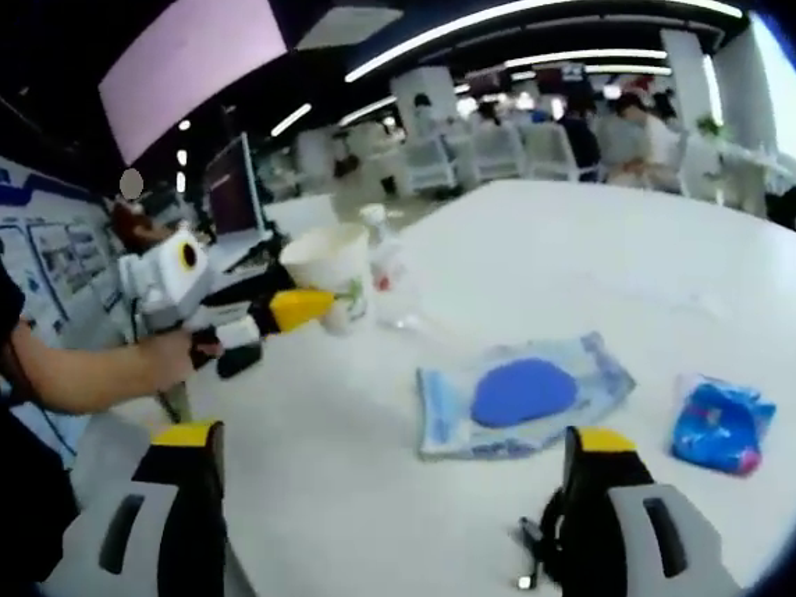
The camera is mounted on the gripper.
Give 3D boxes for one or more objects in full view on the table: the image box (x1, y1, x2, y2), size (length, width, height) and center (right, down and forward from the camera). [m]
- blue wet wipes pack: [417, 333, 635, 458]; [0.212, 0.118, 0.023]; [0.126, 0.093, 0.263] m

